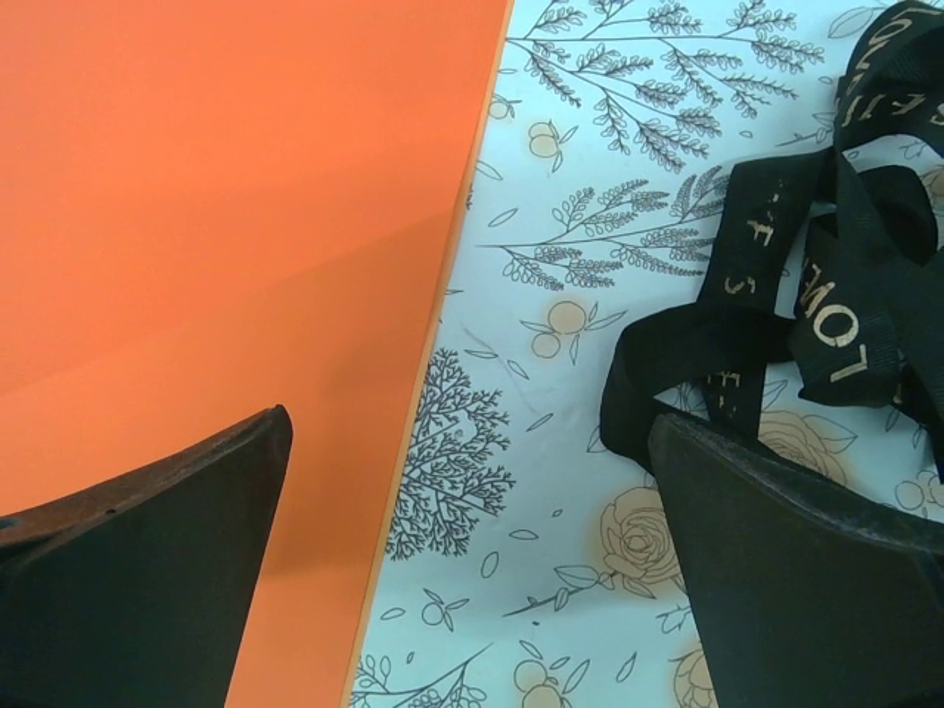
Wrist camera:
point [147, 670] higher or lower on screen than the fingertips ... lower
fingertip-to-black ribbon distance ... 10 centimetres
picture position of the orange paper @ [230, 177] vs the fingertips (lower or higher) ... higher
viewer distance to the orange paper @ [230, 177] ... 19 centimetres
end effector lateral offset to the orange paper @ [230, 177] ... 8 centimetres left
